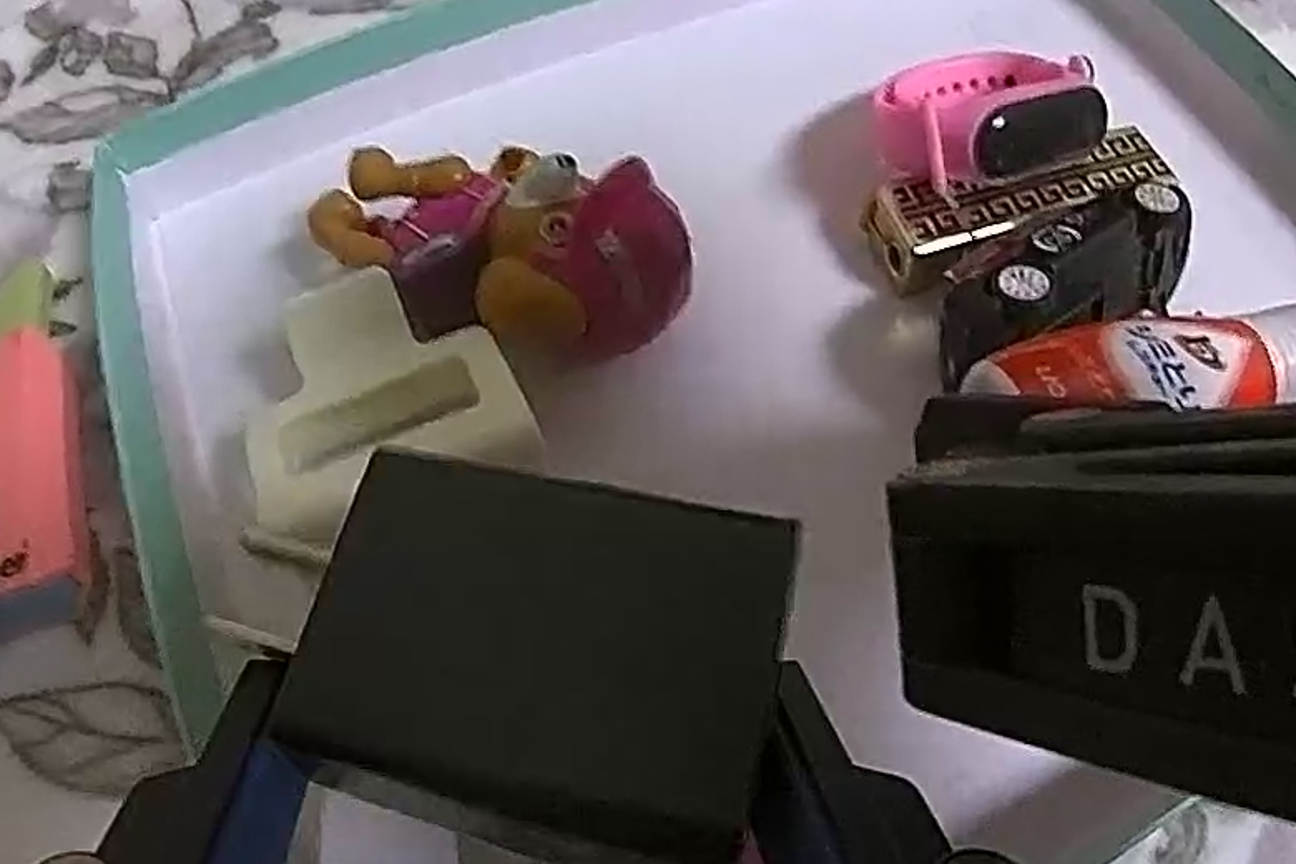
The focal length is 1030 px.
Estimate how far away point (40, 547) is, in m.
0.19
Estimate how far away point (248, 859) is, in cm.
8.7
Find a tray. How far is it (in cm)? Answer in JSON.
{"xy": [726, 50], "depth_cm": 26.0}
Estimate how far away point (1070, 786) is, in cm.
15.8
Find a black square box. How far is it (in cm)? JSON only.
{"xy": [540, 665], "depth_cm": 10.0}
